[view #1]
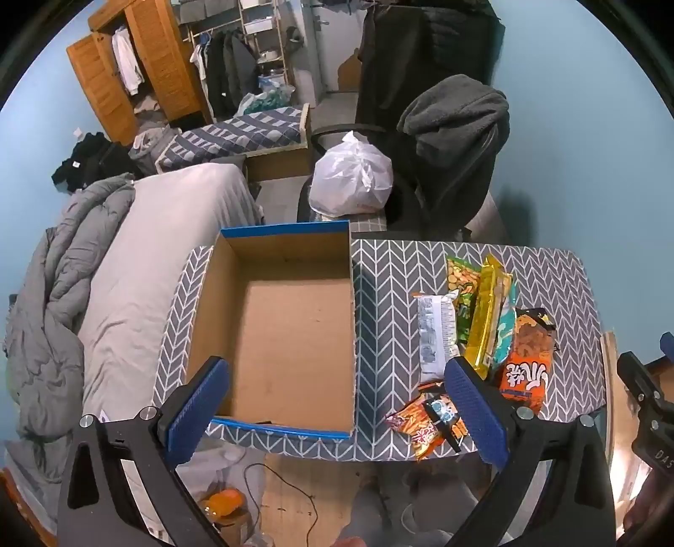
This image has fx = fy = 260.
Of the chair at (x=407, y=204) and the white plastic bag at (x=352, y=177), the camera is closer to the white plastic bag.
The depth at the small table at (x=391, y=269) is 457mm.
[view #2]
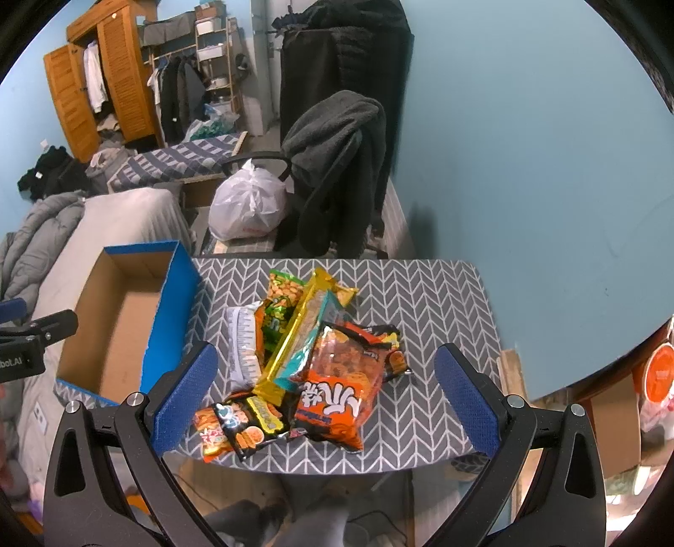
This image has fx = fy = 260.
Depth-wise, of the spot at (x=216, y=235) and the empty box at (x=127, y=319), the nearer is the empty box at (x=127, y=319).
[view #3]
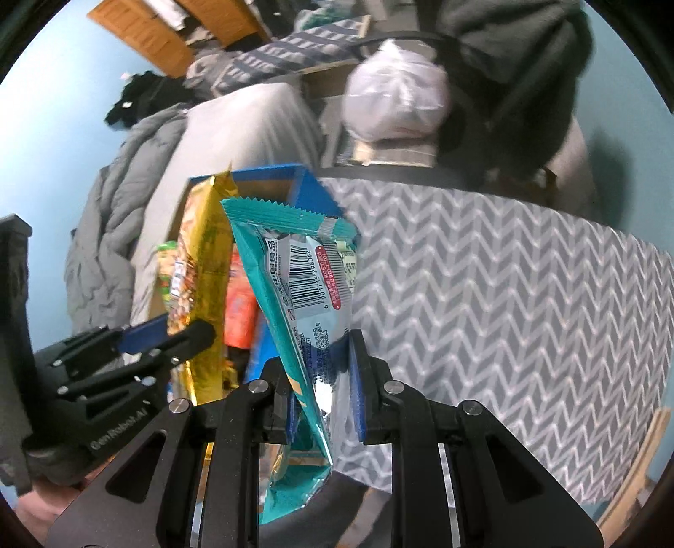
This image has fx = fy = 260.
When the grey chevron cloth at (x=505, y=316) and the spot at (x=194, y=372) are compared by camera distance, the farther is the grey chevron cloth at (x=505, y=316).
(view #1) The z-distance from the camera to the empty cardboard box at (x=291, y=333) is 414mm.
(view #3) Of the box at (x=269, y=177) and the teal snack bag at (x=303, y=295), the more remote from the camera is the box.
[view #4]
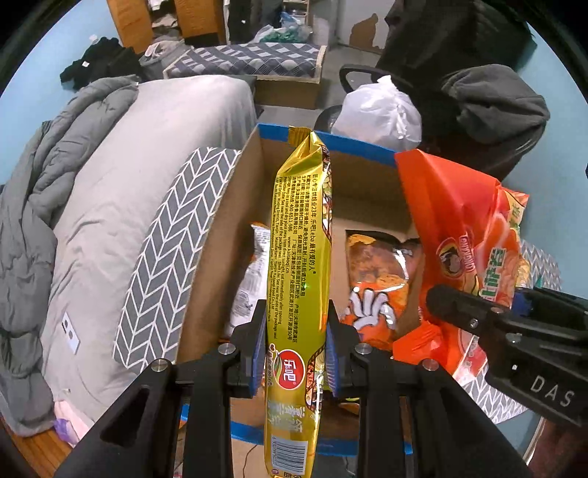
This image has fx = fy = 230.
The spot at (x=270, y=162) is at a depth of 272mm.
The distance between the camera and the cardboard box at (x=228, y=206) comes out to 202mm.
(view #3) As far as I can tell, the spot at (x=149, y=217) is 1063mm from the camera.
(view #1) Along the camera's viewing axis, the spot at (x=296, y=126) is 1298mm out.
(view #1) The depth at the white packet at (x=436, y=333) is 334mm.
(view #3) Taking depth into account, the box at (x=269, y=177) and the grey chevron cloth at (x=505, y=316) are 310mm apart.
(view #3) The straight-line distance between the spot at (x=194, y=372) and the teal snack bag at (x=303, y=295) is 112mm.
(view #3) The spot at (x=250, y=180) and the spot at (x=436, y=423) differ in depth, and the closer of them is the spot at (x=436, y=423).
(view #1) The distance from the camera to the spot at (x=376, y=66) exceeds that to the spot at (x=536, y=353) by 444mm.
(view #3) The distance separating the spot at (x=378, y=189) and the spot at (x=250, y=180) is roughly 166mm.
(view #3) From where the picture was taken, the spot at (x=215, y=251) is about 165mm away.
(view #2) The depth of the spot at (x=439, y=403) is 340mm.
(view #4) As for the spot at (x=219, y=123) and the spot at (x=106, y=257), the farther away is the spot at (x=219, y=123).
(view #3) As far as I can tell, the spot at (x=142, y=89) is 1112mm from the camera.
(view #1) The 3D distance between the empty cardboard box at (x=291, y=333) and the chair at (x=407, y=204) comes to 613mm.
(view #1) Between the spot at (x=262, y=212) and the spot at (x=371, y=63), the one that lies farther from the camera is the spot at (x=262, y=212).
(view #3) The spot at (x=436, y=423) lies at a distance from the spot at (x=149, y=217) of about 1401mm.
